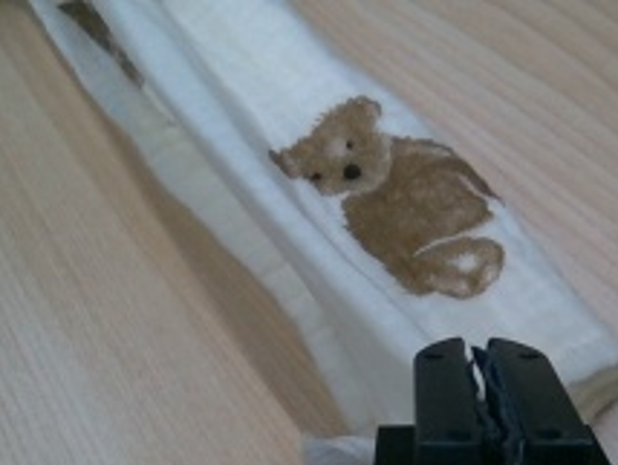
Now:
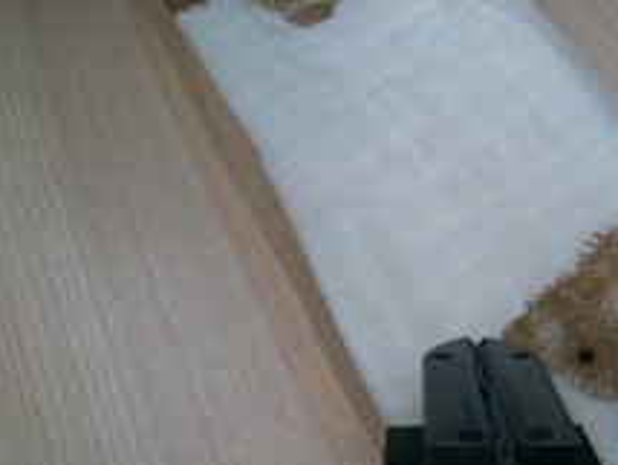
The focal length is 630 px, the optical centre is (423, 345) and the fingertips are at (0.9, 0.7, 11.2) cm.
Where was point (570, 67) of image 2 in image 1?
[303, 28]
